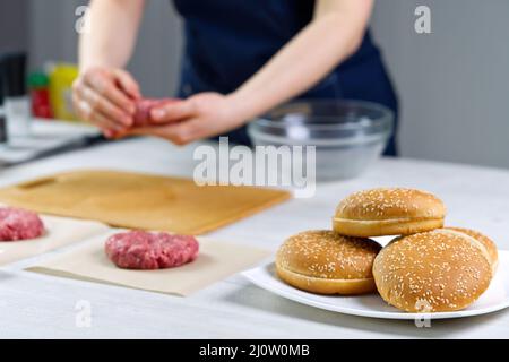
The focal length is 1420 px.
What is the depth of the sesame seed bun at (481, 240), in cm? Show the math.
Edges: (444, 227), (496, 267)
Physical size ≈ 6.3 cm
Size in pixels = sqrt((496 - 444)^2 + (267 - 227)^2) = 66 px
Depth = focal length * physical size / size in pixels = 1420 * 6.3 / 66 = 135.5 cm
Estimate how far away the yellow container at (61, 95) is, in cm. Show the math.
Edges: (63, 63), (64, 120)
Physical size ≈ 10.6 cm
Size in pixels = sqrt((64 - 63)^2 + (120 - 63)^2) = 57 px
Depth = focal length * physical size / size in pixels = 1420 * 10.6 / 57 = 264.1 cm
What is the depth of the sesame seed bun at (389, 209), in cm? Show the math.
Edges: (334, 211), (446, 211)
Physical size ≈ 10.4 cm
Size in pixels = 446 - 334 = 112 px
Depth = focal length * physical size / size in pixels = 1420 * 10.4 / 112 = 131.9 cm
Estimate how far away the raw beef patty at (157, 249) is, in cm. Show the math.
Edges: (104, 249), (198, 249)
Physical size ≈ 9.5 cm
Size in pixels = 198 - 104 = 94 px
Depth = focal length * physical size / size in pixels = 1420 * 9.5 / 94 = 143.5 cm
